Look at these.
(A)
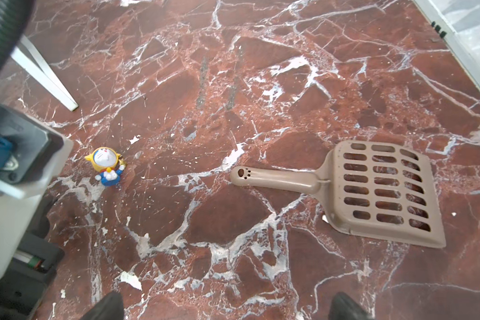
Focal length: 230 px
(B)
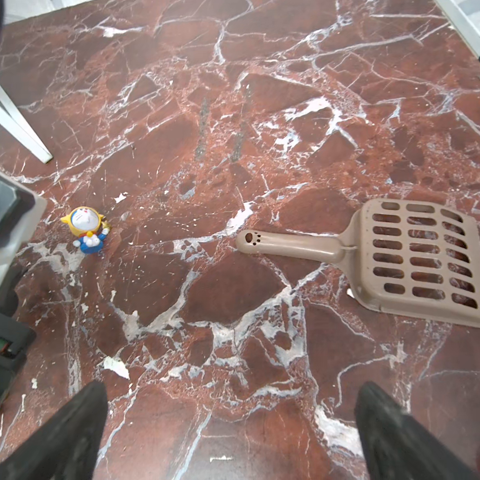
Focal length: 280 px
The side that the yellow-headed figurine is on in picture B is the left.
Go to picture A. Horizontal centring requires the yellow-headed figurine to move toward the right.
